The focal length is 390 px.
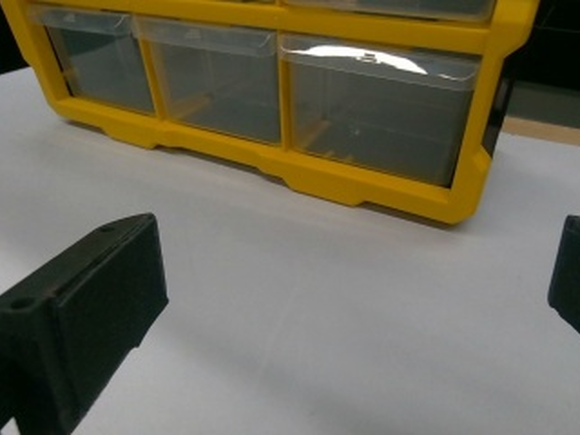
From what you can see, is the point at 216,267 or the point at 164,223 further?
the point at 164,223

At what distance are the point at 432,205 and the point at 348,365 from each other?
112mm

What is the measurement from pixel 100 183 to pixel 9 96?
0.242 metres

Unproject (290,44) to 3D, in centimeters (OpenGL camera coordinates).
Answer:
(0.1, 10.2, -23.3)

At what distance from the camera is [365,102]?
0.235 meters

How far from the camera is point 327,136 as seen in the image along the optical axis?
10.37 inches

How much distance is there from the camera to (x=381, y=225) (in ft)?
0.831

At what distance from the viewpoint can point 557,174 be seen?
0.291 metres

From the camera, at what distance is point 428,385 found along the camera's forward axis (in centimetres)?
16.7

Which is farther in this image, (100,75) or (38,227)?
(100,75)

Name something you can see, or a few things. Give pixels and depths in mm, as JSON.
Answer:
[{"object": "organizer", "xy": [285, 100], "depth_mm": 261}]

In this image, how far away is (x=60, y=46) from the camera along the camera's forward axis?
352 mm

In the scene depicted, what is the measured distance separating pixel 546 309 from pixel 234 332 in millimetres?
161

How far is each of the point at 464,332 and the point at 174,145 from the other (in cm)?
25.8

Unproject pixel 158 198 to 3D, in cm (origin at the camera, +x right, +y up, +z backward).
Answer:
(-9.4, 1.4, -29.2)

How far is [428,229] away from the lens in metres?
0.248

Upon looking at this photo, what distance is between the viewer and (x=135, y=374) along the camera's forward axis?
181 millimetres

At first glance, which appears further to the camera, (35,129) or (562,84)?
(562,84)
